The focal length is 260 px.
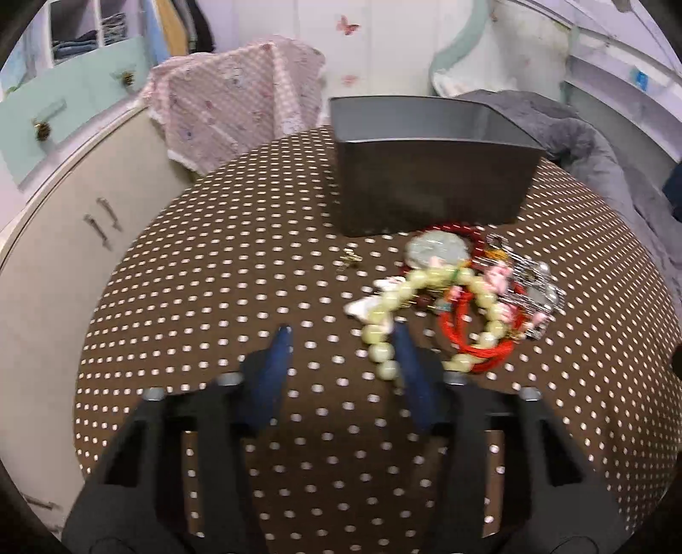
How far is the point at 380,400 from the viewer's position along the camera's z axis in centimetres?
10.6

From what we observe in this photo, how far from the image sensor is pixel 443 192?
14.9 centimetres

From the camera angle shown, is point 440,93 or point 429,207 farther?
point 440,93

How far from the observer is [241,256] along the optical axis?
16.8 cm

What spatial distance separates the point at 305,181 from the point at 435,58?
1575 mm

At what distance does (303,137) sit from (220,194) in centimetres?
12.8

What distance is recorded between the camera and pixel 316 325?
5.24 inches

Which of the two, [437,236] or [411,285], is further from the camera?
[437,236]

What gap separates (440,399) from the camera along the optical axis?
6.8 centimetres

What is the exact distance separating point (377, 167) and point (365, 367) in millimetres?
102

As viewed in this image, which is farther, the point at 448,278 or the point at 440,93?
the point at 440,93

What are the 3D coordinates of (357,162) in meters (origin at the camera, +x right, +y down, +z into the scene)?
(0.008, -0.053, 0.130)

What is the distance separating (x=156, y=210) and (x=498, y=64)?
199.4cm

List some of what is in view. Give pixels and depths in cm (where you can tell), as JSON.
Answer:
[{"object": "pale green bead bracelet", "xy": [384, 336]}, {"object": "polka-dot counter", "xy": [212, 298], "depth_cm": 14.6}]

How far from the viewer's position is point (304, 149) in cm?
26.1

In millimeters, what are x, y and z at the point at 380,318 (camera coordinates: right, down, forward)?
(19, 27, 128)

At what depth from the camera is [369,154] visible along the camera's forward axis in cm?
12.7

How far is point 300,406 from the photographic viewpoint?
0.348ft
